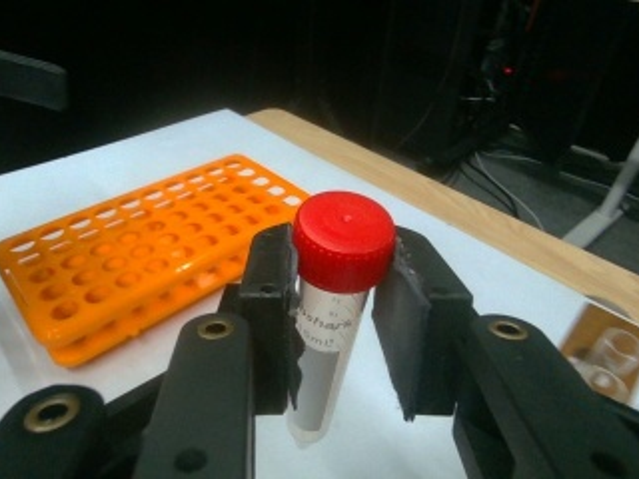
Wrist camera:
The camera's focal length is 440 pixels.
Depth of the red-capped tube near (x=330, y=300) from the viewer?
It's about 3.6 inches away.

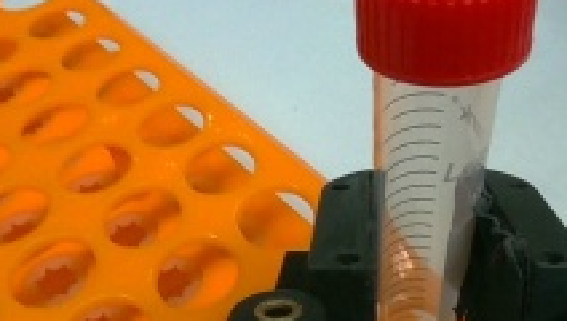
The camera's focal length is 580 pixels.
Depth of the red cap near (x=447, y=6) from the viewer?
It's about 2.2 inches away.

